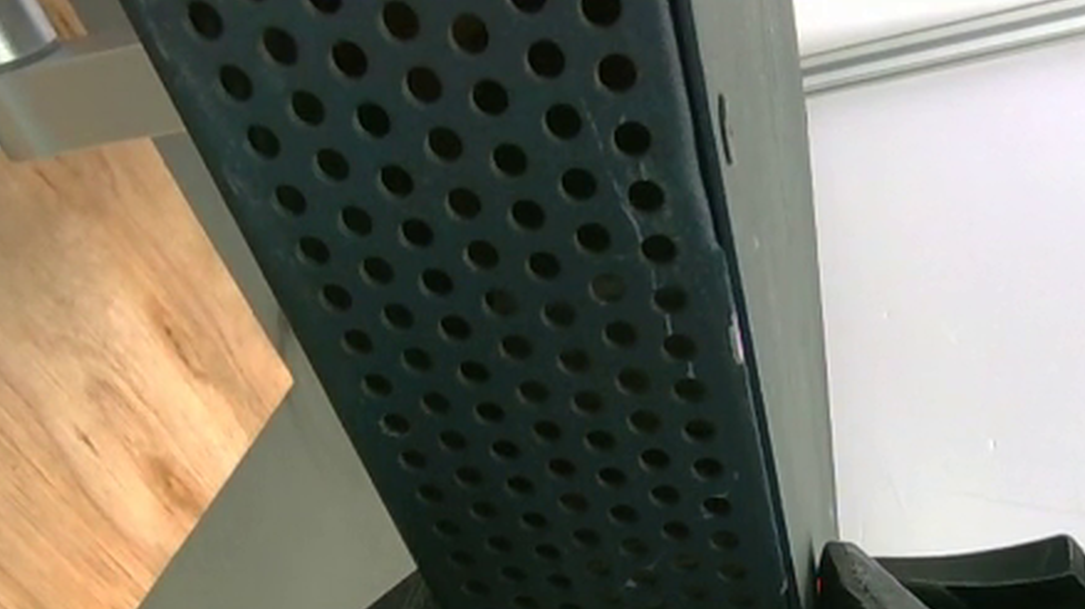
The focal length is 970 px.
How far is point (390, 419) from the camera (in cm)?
9.9
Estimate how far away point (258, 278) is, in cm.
52.4
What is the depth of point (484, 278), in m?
0.09
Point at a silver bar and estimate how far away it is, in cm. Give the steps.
Position in the image: (92, 92)
Opposite edges: (62, 46), (80, 146)
Apparent span = √((80 − 62)² + (146 − 46)²) = 102 px
Physical span ≈ 3.1 cm
Distance from the camera = focal length × physical span ÷ apparent span = 970 × 3.1 ÷ 102 = 29.5 cm
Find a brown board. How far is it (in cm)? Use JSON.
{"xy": [60, 375], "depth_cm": 38.0}
